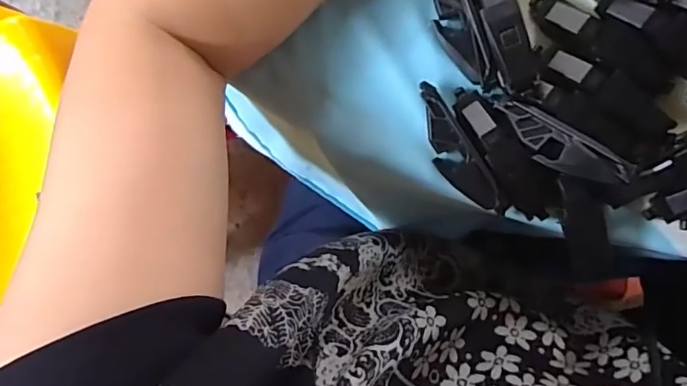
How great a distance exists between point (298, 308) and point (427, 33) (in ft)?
0.55

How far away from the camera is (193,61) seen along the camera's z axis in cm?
26.1

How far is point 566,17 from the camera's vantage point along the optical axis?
0.886 ft

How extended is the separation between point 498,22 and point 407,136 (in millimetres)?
76

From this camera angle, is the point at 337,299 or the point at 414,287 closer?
the point at 337,299

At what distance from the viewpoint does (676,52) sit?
0.850 feet

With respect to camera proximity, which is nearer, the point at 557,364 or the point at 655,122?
the point at 655,122

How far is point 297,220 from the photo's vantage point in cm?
58.1

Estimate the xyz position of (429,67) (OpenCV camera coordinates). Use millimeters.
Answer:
(48, -70, 295)

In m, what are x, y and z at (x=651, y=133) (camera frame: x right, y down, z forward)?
(0.158, -0.030, 0.273)

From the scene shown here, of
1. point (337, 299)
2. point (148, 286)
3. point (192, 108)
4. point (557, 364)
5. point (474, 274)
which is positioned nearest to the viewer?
point (148, 286)

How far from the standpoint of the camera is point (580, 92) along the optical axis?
10.48 inches

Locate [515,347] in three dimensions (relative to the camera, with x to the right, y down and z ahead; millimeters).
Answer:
(107, 97, 331)

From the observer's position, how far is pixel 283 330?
22.5cm

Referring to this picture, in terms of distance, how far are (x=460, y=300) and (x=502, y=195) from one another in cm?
7.7

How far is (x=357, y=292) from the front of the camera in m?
0.31

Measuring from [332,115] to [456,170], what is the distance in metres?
0.08

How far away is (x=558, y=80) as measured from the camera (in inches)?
10.88

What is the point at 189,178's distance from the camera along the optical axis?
0.788 ft

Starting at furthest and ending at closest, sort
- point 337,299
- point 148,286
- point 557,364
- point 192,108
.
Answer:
point 557,364
point 337,299
point 192,108
point 148,286

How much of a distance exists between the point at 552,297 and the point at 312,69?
243mm

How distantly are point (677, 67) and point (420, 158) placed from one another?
134 mm

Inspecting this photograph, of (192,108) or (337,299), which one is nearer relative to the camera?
(192,108)
